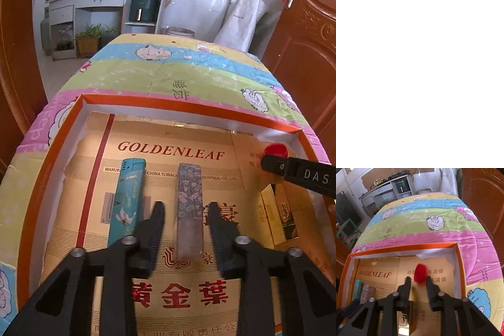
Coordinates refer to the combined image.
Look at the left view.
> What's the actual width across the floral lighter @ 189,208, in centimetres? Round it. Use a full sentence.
A grasp on the floral lighter @ 189,208 requires a jaw opening of about 2 cm.
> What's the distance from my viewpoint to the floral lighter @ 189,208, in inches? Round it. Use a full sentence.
In camera coordinates, the floral lighter @ 189,208 has a depth of 5 in.
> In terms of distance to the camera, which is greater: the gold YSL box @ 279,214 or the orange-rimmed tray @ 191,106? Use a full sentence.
Of the pair the gold YSL box @ 279,214 and the orange-rimmed tray @ 191,106, the one farther out is the orange-rimmed tray.
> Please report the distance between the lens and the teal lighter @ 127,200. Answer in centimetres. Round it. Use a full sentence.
The distance between the lens and the teal lighter @ 127,200 is 13 cm.
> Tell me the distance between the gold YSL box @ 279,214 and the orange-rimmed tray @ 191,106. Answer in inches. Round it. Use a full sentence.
The distance from the gold YSL box @ 279,214 to the orange-rimmed tray @ 191,106 is 6 in.
